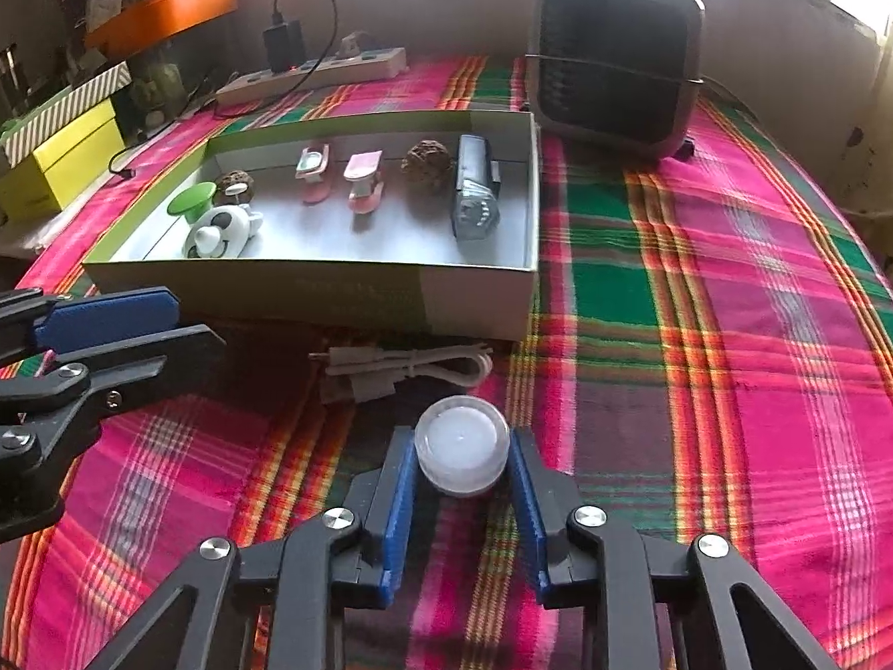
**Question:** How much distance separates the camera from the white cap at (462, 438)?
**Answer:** Approx. 11.4cm

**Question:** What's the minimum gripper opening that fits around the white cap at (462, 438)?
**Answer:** Approx. 2.6cm

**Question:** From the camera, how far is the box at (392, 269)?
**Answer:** Approx. 13.5cm

